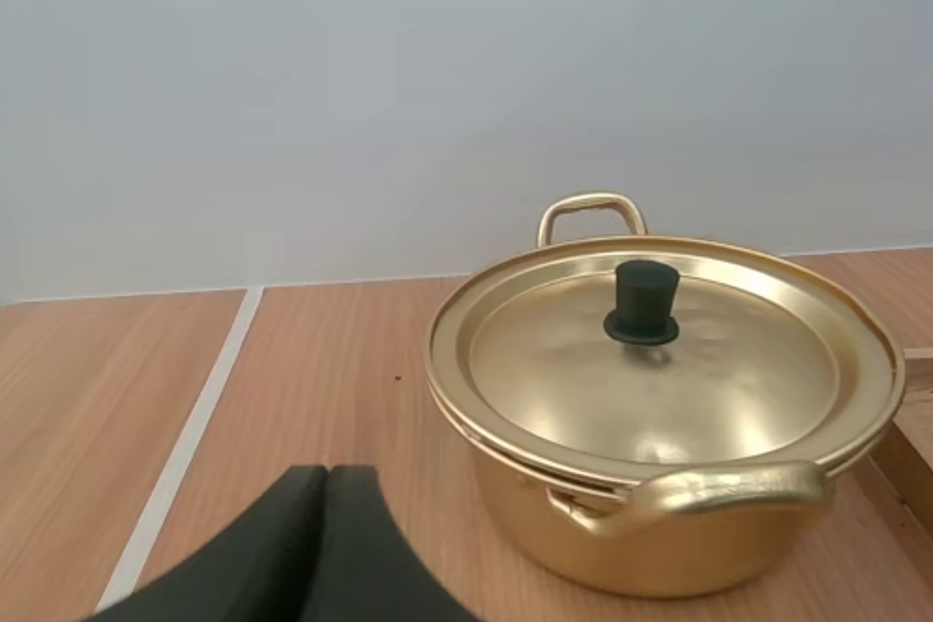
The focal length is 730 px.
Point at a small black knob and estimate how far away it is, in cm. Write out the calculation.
Position in the image: (647, 283)
Opposite edges: (640, 343), (643, 261)
Apparent span = sqrt((643 - 640)^2 + (343 - 261)^2) = 82 px
Actual span ≈ 3.1 cm
Depth = focal length * actual span / apparent span = 730 * 3.1 / 82 = 27.6 cm
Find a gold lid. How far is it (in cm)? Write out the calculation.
Position in the image: (780, 368)
Opposite edges: (461, 287), (868, 445)
Apparent span = sqrt((868 - 461)^2 + (445 - 287)^2) = 437 px
Actual span ≈ 16.6 cm
Depth = focal length * actual span / apparent span = 730 * 16.6 / 437 = 27.7 cm
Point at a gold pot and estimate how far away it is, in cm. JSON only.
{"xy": [660, 399], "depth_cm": 24.5}
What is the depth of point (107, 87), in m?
0.445
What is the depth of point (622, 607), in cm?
26.1
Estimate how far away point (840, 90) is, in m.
0.425
